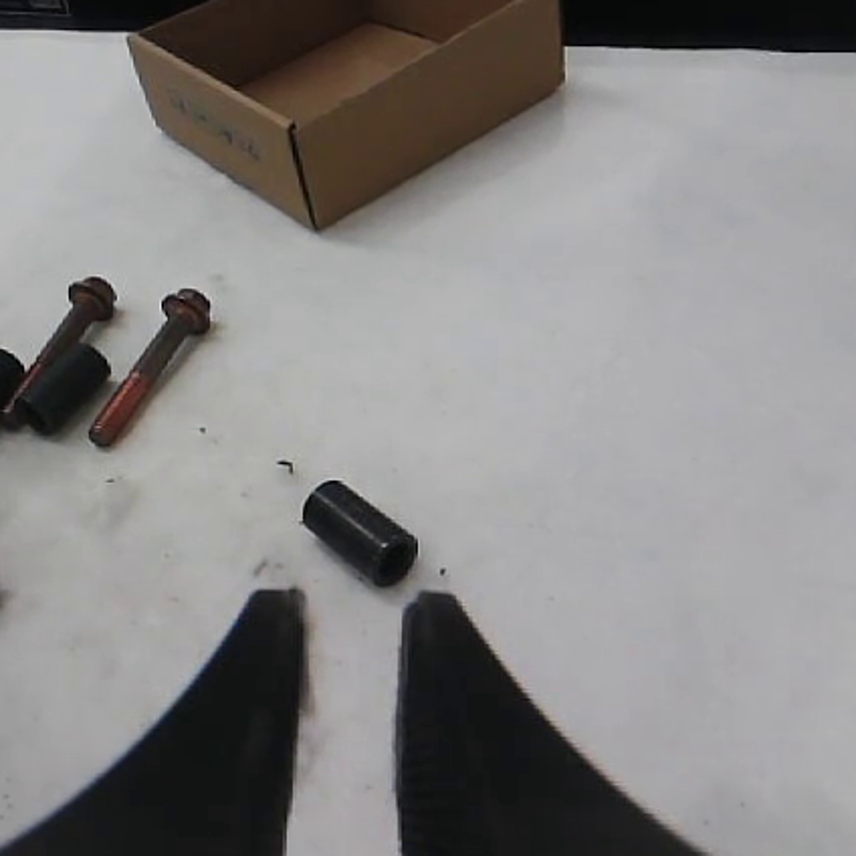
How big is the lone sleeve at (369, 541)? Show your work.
True span ≈ 3.8 cm
Endpoints: (310, 492), (406, 572)
Span in the image = √((406 − 310)² + (572 − 492)²) = 125 px
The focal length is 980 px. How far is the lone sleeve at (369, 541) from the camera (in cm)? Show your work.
Distance = focal length × true span ÷ span in the image = 980 × 3.8 ÷ 125 = 29.8 cm
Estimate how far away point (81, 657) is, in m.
0.289
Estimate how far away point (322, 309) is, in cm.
38.7
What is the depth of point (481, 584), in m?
0.281
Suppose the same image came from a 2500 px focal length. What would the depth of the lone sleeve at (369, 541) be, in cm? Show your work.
Distance = focal length × true span ÷ span in the image = 2500 × 3.8 ÷ 125 = 76.0 cm
